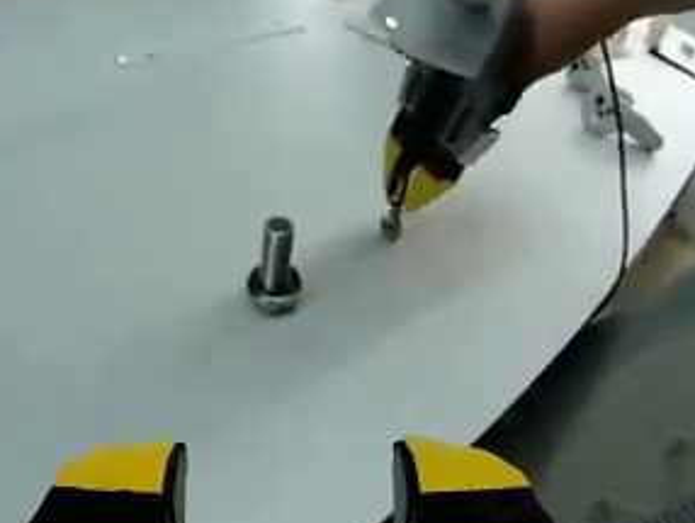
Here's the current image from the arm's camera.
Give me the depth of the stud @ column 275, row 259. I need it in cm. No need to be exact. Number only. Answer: 32
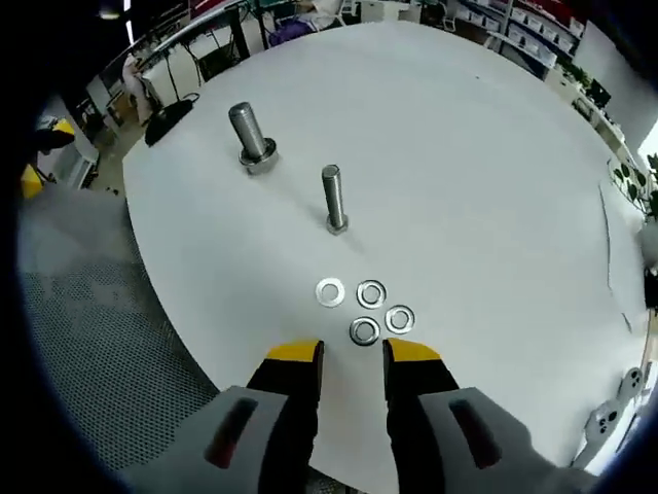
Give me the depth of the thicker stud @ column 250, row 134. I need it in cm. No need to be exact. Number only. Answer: 15
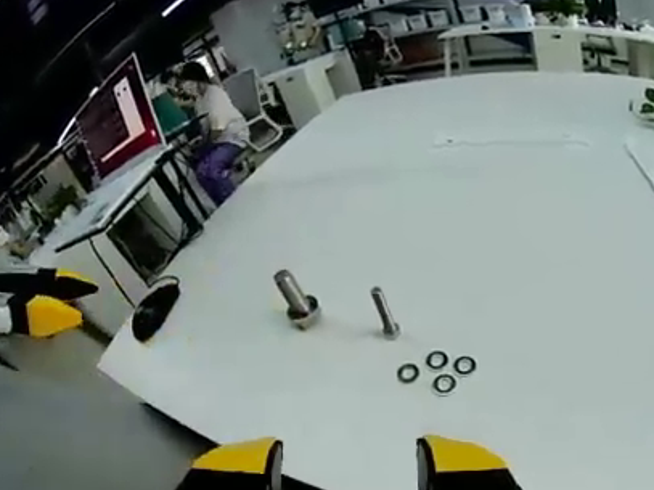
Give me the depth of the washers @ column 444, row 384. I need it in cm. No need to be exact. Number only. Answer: 25
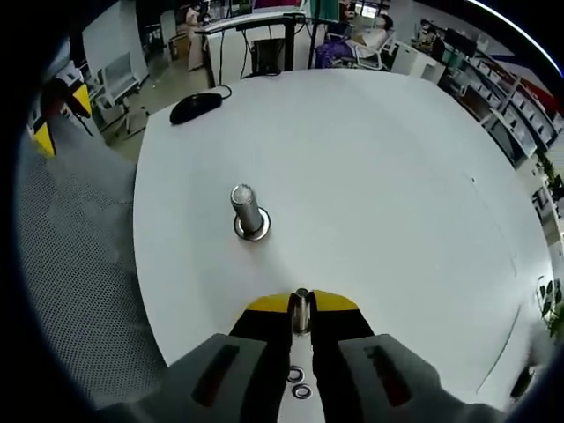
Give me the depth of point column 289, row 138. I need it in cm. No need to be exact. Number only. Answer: 26
